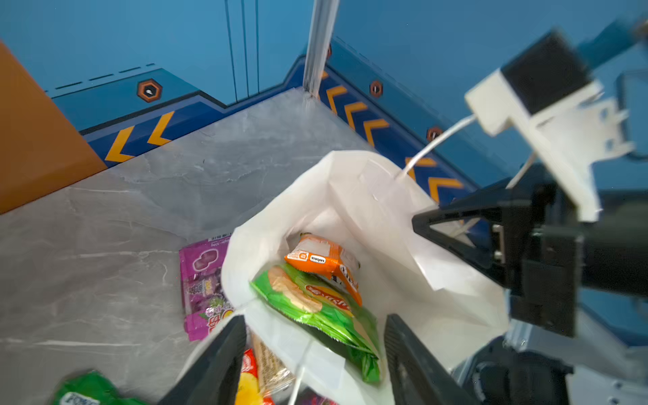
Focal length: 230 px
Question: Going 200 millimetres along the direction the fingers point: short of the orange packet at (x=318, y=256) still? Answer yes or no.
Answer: No.

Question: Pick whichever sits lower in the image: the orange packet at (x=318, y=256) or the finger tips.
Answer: The finger tips.

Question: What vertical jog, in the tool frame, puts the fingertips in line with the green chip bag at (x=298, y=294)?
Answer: 88 millimetres down.

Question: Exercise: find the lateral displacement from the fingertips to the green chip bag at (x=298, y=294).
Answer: 15 millimetres left.

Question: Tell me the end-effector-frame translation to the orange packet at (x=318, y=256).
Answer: 5 millimetres right, 77 millimetres down, 135 millimetres forward.

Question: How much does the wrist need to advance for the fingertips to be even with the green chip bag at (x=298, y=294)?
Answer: 96 millimetres.

